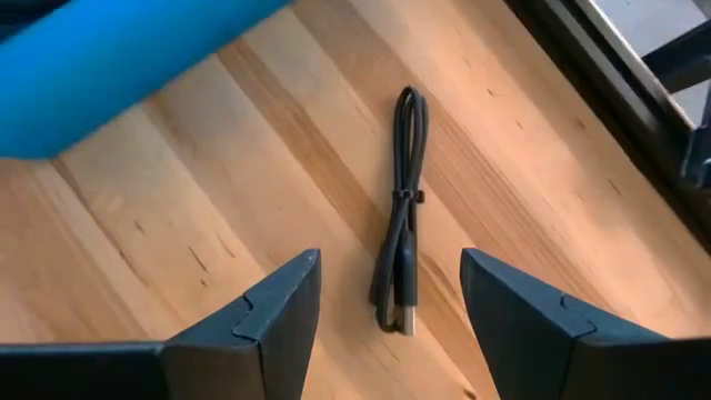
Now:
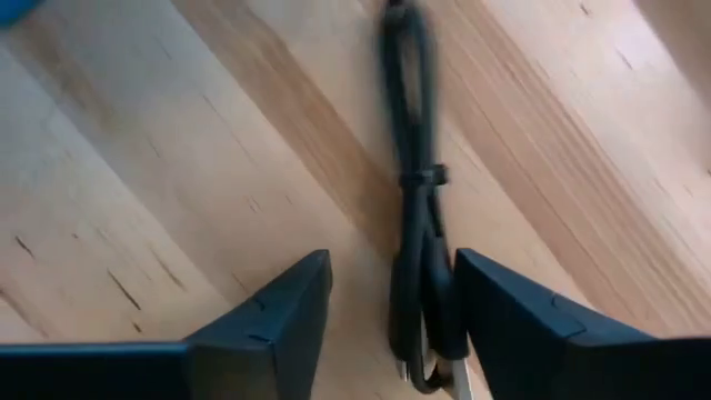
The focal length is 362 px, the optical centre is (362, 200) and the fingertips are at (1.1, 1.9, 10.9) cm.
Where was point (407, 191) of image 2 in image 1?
[395, 201]
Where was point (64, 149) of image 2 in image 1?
[169, 168]
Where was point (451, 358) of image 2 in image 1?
[404, 306]
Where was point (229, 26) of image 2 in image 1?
[271, 97]
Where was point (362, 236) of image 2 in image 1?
[352, 231]
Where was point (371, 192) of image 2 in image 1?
[359, 205]
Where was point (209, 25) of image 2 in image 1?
[259, 97]
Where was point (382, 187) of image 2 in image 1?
[367, 202]
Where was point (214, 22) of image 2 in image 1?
[263, 96]
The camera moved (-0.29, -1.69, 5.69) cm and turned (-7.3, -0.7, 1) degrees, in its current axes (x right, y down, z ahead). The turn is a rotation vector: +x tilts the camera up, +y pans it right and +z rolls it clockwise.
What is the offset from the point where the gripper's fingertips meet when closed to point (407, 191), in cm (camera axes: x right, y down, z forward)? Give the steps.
In image 1: (395, 201)
Lens distortion: small
With the camera's turn undone = (395, 201) rotated by (7.3, 0.7, -1) degrees = (399, 154)
Disparity in y = 154 - 191 = -37 px
Pixels from centre = 154 - 200 = -46 px
Depth = (focal length * move down - pixels from centre * move ahead) / disparity = (362 * (-1.69) - (-46) * 5.69) / (-37) = (-611.78 - (-261.74)) / (-37) = -350.04 / (-37) = 9.5 cm
Right of the camera = (x - centre x) * depth / focal length = (407 - 362) * 9.5 / 362 = 1.2 cm
Down from the camera = (y - centre y) * depth / focal length = (191 - 200) * 9.5 / 362 = -0.2 cm
Offset = (right, down, depth) - fingertips = (1.2, -0.2, 9.5) - (1.1, 1.9, 10.9) = (0.1, -2.1, -1.4) cm
Would the fingertips close on that exact spot? no
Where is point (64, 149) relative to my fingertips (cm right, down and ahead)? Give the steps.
In image 1: (169, 168)
Lens distortion: small
With the camera's turn undone = (169, 168) rotated by (7.3, 0.7, -1) degrees = (170, 125)
Disparity in x = 170 - 64 = 106 px
Pixels from centre = 170 - 362 = -192 px
Depth = (focal length * move right - pixels from centre * move ahead) / disparity = (362 * (-0.29) - (-192) * 5.69) / 106 = (-104.98 - (-1092.48)) / 106 = 987.5 / 106 = 9.3 cm
Right of the camera ≈ -7.8 cm
Down from the camera ≈ -1.3 cm
Offset = (right, down, depth) - fingertips = (-7.8, -1.3, 9.3) - (1.1, 1.9, 10.9) = (-8.9, -3.2, -1.6) cm
Would the fingertips close on that exact spot? no
